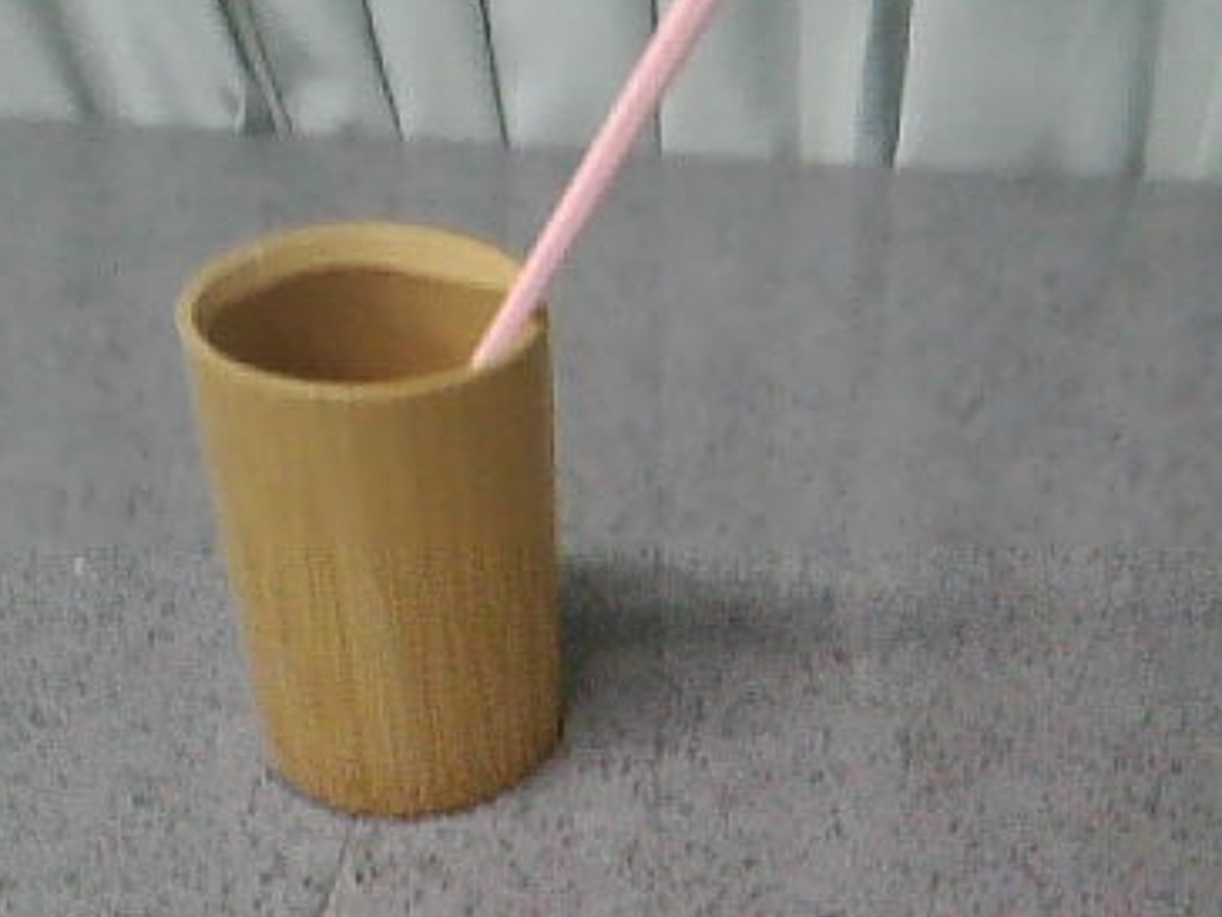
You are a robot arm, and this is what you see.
Prompt: Could a parallel gripper set to 6 centimetres close around the tan bamboo holder?
Response: no

Prompt: What's the physical length of the tan bamboo holder? A rough figure will do. Spell it out.
Response: fifteen centimetres

Prompt: From the camera, how far is the pale pink chopstick? A rough figure will do. Spell it out.
Response: thirty-four centimetres

